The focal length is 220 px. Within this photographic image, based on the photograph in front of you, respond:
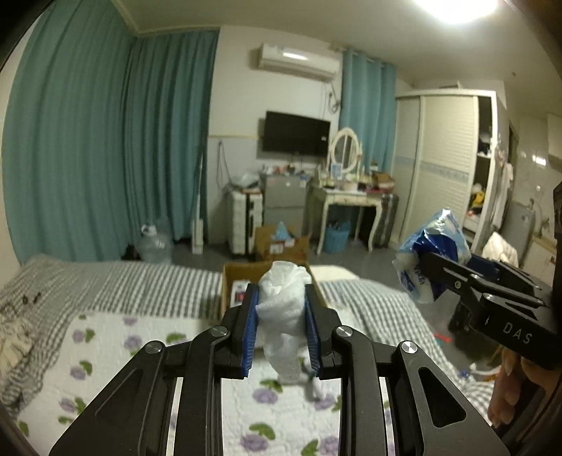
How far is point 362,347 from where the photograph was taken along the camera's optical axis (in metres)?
0.064

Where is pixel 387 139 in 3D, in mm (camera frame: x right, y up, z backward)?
(1406, 1240, -2345)

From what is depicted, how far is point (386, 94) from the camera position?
207.4 centimetres

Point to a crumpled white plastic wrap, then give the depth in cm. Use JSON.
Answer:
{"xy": [282, 309], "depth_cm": 10.1}

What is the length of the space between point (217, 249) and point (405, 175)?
2390mm

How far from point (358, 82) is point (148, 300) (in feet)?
9.162

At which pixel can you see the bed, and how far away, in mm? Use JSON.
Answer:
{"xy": [116, 337], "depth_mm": 353}

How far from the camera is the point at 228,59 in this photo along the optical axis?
5.328 feet

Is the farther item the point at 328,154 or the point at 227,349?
the point at 328,154

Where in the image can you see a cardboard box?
(228, 277)

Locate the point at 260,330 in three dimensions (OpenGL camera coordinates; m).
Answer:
(-0.010, -0.049, -0.105)

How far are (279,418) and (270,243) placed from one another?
1.466m

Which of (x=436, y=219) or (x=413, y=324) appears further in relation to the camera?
(x=413, y=324)

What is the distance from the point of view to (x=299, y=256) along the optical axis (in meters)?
1.831

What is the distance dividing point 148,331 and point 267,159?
2.027 metres

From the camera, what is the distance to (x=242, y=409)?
30.1 cm

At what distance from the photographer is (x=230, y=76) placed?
171.3cm

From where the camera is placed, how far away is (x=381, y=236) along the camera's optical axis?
2.435m

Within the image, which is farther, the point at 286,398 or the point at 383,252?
the point at 383,252

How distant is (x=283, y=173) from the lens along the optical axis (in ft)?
6.506
